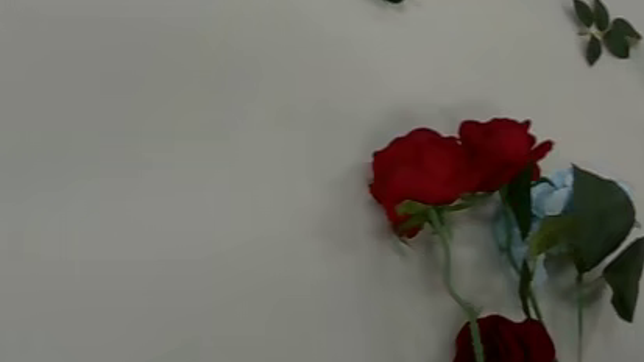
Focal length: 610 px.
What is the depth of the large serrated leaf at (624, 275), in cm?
59.4
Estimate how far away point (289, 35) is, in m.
0.53
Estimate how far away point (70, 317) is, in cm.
36.6
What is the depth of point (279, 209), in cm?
46.6
